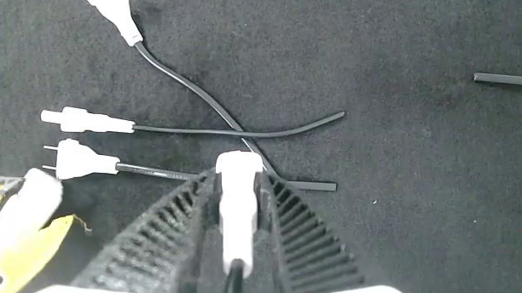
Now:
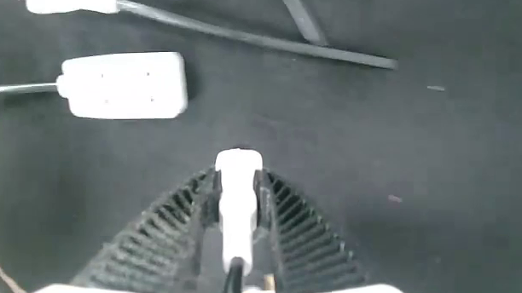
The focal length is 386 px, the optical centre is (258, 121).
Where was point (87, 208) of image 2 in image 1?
out of view
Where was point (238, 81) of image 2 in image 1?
hidden
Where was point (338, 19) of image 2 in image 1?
[288, 159]
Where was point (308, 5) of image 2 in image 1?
[263, 151]
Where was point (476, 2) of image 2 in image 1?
[391, 135]
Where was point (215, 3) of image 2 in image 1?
[193, 157]
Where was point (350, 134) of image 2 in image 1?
hidden
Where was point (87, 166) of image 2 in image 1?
out of view
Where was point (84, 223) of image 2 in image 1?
out of view
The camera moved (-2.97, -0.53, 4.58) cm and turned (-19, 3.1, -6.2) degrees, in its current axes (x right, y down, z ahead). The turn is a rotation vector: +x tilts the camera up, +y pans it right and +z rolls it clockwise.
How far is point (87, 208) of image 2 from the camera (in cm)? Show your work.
Same point in image 1: out of view, so can't triangulate
Depth by eye: about 21.9 cm
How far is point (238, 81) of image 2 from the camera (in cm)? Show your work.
Same point in image 1: hidden, so can't triangulate
Depth by eye: about 19.0 cm
